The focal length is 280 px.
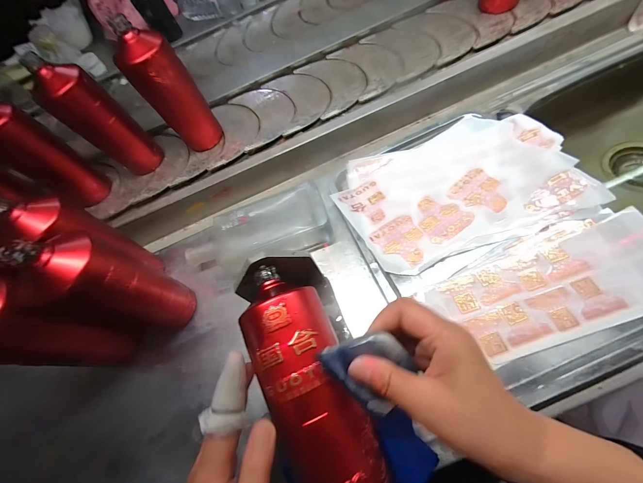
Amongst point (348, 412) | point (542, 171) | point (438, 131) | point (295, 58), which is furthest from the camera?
point (295, 58)

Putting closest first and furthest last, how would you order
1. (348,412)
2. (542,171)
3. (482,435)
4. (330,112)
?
(482,435)
(348,412)
(542,171)
(330,112)

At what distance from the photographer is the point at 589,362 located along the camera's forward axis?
284mm

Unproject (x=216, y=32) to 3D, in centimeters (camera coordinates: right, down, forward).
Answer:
(-29.7, -59.0, 79.6)

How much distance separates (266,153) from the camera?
0.521m

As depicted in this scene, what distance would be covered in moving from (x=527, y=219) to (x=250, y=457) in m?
0.416

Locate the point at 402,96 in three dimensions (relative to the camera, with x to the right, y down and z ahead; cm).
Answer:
(15.1, -26.9, 52.2)

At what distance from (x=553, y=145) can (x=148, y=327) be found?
25.66 inches

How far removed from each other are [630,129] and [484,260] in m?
0.475

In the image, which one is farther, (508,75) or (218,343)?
(508,75)

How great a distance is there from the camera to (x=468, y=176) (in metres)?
0.429

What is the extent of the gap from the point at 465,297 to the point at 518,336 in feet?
0.215

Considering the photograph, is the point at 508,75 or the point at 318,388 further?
the point at 508,75

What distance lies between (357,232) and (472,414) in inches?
10.41

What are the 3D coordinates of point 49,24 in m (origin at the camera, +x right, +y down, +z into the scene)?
(-0.920, -0.733, 0.953)

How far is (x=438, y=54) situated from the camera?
53.6cm

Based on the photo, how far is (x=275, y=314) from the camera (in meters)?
0.249

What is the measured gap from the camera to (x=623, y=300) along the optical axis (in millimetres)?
312

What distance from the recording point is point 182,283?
1.492 ft

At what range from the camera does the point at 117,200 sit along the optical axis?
575 mm

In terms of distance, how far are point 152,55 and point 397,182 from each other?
42.3 centimetres

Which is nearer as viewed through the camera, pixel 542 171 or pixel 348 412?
pixel 348 412

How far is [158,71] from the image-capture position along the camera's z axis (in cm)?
43.7
